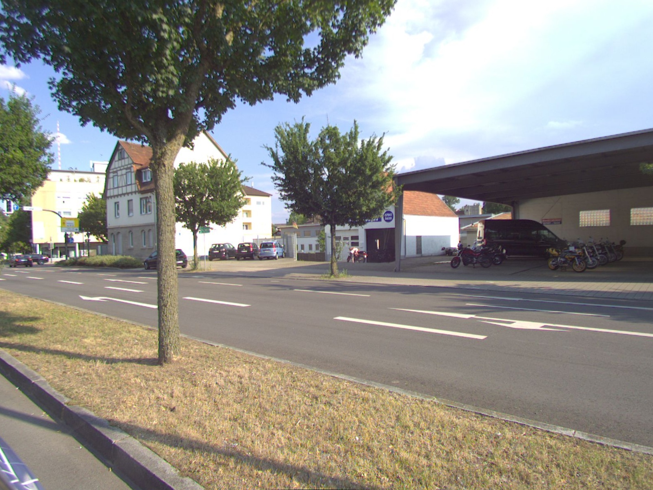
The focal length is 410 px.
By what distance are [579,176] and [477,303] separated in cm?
1659

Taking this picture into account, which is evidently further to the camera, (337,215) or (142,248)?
(142,248)

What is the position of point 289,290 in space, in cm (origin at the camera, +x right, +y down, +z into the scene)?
(-131, 157, 1423)

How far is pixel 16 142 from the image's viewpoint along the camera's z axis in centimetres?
1082

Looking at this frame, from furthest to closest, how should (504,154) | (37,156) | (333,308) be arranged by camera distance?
(504,154) > (37,156) > (333,308)

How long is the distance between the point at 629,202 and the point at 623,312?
27350 mm

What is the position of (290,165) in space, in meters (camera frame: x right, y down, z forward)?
(-1.70, -3.66, 19.27)

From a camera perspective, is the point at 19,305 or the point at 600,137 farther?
the point at 600,137

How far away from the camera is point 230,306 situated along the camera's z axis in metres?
10.5

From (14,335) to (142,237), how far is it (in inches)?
1344

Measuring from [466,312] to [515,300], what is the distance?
2482 millimetres

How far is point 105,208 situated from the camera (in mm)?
42465

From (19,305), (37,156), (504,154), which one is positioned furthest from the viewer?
(504,154)

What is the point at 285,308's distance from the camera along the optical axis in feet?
32.4

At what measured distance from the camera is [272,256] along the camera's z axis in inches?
1330

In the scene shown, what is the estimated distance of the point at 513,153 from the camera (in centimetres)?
1703

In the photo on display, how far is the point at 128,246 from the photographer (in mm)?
39731

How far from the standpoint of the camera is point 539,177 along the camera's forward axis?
24.2 metres

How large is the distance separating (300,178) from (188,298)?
858cm

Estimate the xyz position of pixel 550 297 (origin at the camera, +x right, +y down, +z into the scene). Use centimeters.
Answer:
(631, 142, 1158)

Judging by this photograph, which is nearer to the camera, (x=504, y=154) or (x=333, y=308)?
(x=333, y=308)

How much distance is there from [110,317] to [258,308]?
3.32 metres

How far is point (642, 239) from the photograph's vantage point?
98.2 ft
